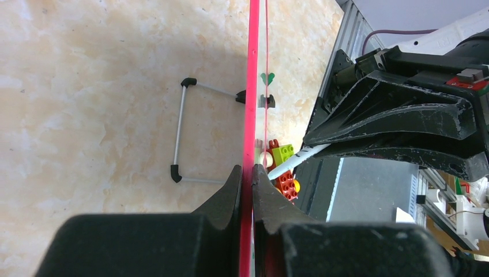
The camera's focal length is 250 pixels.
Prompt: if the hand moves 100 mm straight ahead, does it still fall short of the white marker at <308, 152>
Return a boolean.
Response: false

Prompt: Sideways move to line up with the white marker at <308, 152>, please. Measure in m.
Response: 0.054 m to the right

